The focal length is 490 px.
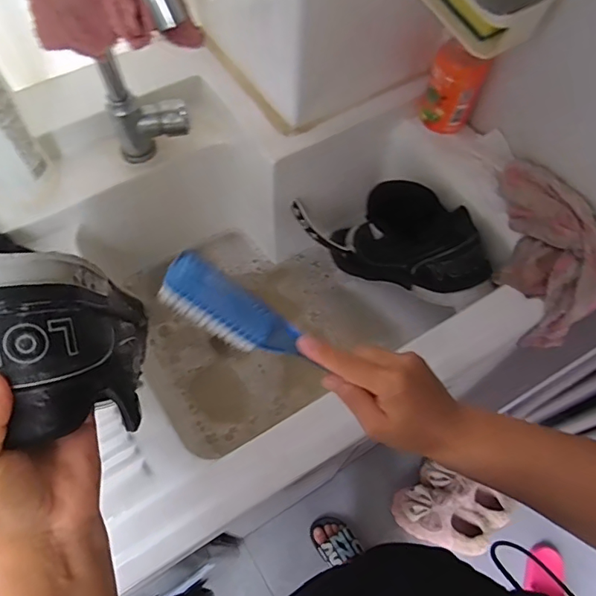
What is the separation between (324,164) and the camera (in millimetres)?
681

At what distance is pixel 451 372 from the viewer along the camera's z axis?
61.1 cm

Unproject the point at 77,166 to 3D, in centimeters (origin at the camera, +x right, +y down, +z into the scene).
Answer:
(-29.2, -17.3, 64.4)

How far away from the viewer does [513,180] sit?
604 mm

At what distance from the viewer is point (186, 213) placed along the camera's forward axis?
0.714 meters

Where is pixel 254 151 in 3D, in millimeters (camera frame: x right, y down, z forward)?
(-57, -191, 644)

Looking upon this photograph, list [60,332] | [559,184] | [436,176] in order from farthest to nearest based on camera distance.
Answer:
[436,176] > [559,184] > [60,332]

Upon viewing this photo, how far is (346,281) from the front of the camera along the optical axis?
2.442ft

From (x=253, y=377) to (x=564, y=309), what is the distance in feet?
1.273

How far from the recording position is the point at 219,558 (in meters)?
1.168

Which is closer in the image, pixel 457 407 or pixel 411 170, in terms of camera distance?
pixel 457 407

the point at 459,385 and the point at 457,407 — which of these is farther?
the point at 459,385

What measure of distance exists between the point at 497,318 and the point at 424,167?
0.225 m

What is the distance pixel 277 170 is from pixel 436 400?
0.367m

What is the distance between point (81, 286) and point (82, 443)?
0.097 meters

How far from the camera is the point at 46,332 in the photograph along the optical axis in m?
0.270

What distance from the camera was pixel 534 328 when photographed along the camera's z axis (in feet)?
1.841

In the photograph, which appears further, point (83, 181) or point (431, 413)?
point (83, 181)

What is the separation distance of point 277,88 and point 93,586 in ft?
1.839

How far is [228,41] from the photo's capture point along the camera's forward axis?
0.683 m

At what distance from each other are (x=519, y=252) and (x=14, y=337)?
543 mm

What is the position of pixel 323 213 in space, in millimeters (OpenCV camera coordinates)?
(36, -122, 718)

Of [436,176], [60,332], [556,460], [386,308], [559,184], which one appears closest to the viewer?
[60,332]
